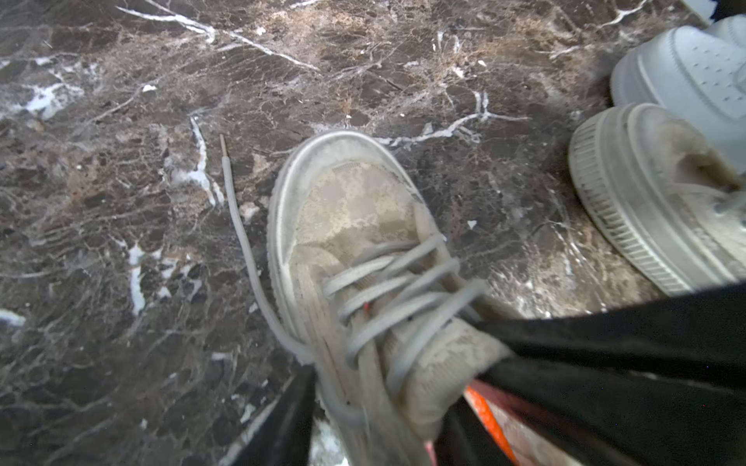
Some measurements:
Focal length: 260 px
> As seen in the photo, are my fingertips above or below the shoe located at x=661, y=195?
below
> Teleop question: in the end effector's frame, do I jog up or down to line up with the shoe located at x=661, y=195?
up
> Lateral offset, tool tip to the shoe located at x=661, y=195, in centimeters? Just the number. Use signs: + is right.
19.9
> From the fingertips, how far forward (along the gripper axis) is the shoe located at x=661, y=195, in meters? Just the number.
0.103
